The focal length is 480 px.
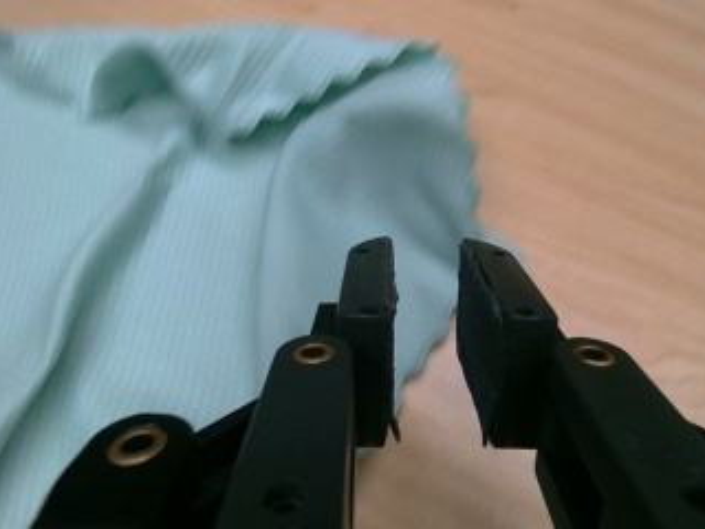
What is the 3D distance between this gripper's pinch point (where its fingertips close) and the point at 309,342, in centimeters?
4.5

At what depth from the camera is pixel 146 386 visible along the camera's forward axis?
14.6 cm

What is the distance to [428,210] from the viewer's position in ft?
0.55

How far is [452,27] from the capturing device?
0.23 metres

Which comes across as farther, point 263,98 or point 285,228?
point 263,98

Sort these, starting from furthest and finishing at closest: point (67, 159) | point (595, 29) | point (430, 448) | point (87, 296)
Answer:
point (595, 29)
point (67, 159)
point (87, 296)
point (430, 448)

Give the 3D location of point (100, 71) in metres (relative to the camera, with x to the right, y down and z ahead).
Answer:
(-0.105, -0.081, 0.208)

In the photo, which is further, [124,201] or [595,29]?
[595,29]

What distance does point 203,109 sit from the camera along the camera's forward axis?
0.20 metres

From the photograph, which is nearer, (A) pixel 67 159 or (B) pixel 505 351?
(B) pixel 505 351

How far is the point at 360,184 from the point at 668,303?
11.3 cm

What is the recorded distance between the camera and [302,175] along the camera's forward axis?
172mm

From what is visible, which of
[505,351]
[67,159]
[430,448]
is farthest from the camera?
[67,159]

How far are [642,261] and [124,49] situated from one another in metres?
0.22

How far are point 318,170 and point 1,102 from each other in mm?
142

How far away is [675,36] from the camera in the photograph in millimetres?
218

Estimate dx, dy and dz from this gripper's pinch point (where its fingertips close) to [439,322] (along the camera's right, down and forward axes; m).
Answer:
(0.011, 0.012, 0.041)

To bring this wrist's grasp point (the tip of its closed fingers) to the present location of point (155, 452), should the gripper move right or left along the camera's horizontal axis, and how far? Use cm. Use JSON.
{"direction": "left", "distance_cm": 4.0}

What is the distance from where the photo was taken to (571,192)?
17.6 centimetres

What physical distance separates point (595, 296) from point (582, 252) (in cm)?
1.7

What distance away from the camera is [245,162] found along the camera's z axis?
187mm

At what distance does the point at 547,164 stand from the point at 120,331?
163mm

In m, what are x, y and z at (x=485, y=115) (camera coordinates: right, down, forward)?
(0.056, -0.062, 0.196)

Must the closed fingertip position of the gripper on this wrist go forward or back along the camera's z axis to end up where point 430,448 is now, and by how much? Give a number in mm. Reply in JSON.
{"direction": "forward", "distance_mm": 23}

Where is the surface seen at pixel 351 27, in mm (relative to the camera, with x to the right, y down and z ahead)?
(0, -112, 226)

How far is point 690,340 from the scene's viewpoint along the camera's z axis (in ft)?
0.48

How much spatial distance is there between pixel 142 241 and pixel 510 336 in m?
0.14
